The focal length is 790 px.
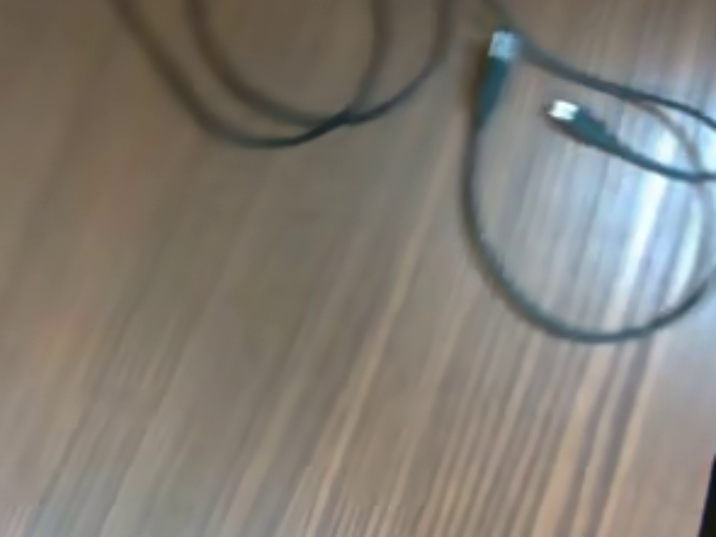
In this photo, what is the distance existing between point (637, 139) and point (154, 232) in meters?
0.25

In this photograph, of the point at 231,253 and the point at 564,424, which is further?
the point at 564,424

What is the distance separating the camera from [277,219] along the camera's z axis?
0.38 metres

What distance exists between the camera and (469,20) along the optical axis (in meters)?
0.40

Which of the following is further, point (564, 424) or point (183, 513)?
point (564, 424)

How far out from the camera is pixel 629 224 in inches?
16.24

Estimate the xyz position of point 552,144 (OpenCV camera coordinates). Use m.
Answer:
(0.100, -0.064, 0.405)

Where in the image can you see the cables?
(498, 57)

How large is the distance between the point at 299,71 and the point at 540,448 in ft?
0.73

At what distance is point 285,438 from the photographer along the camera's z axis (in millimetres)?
381

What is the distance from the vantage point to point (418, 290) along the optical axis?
0.39 m

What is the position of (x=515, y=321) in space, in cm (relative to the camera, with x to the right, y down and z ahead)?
(7.9, 2.6, 40.1)

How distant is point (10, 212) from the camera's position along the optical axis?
359 millimetres

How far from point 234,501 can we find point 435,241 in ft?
0.51

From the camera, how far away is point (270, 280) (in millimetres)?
380

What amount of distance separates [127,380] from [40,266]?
66 mm

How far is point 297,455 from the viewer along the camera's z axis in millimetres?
382
